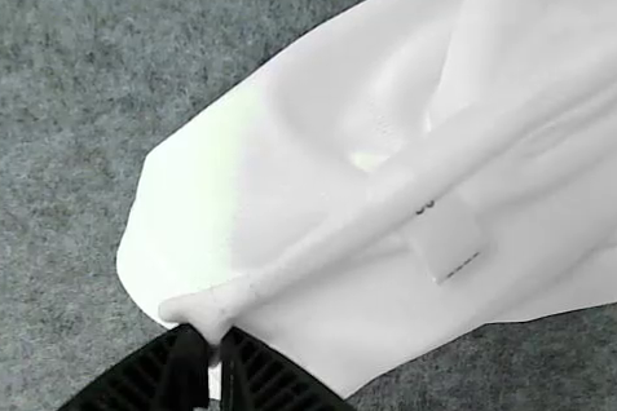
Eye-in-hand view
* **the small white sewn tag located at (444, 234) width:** 0.017 metres
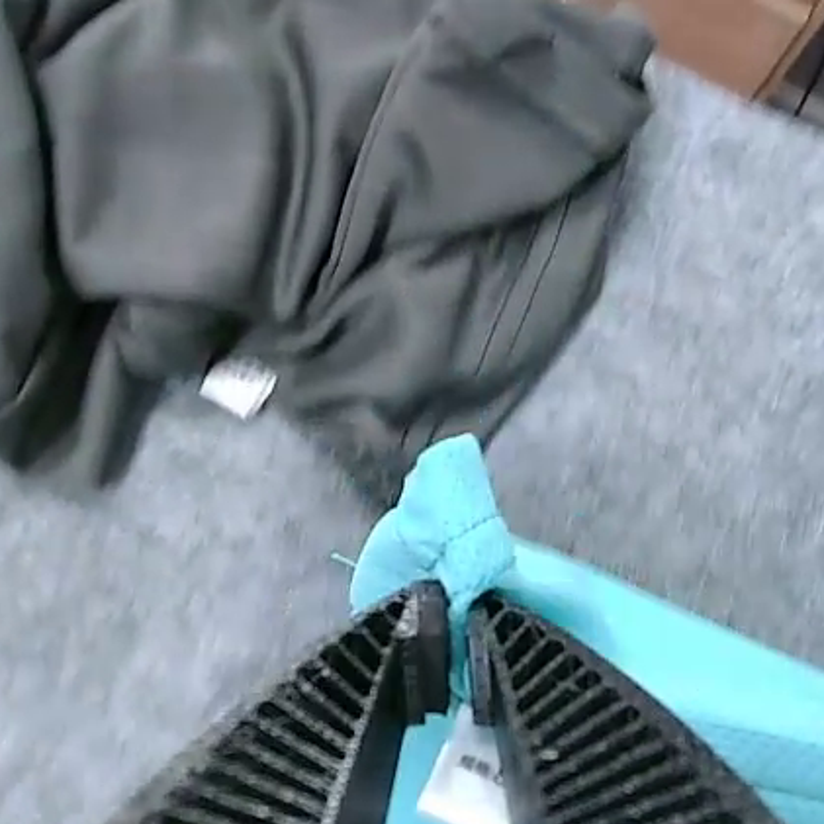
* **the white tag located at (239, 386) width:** 0.015 metres
